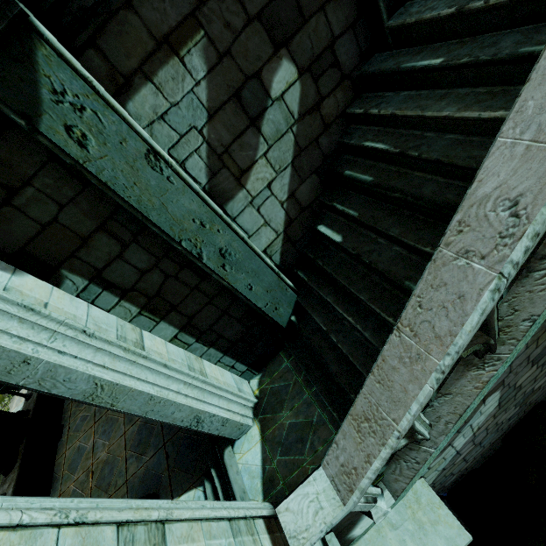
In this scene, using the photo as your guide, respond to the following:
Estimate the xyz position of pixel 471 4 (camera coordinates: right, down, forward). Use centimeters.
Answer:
(163, -220, 231)

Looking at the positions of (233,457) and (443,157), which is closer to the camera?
(443,157)

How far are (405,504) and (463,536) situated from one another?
0.70 meters

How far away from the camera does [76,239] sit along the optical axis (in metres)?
2.90

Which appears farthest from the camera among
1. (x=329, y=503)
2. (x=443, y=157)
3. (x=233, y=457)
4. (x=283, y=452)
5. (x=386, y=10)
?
(x=233, y=457)

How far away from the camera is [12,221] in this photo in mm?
2605

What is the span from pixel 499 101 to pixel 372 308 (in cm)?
218

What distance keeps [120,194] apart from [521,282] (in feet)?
11.5

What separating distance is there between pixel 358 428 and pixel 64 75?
3.46 m

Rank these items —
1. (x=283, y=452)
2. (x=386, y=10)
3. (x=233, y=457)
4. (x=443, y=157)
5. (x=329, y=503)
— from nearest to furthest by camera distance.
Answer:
(x=329, y=503), (x=443, y=157), (x=386, y=10), (x=283, y=452), (x=233, y=457)

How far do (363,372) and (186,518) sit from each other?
2.16 metres

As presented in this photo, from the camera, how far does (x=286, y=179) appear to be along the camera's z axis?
11.9 ft

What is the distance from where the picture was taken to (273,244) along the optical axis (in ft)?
13.2

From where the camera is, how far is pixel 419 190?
9.01 ft

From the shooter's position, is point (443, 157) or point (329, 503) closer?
point (329, 503)

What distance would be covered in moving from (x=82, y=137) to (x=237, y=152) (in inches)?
58.2

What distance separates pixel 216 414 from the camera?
381 cm

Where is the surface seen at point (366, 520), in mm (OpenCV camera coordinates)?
(1024, 2701, 3053)

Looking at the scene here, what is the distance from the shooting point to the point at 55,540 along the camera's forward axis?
1402 millimetres

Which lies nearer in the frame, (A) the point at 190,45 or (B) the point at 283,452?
(A) the point at 190,45

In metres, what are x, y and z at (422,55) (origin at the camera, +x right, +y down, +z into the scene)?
(1.47, -2.14, 2.77)

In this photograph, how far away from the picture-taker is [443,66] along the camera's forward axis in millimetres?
2516

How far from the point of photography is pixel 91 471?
7.18 metres
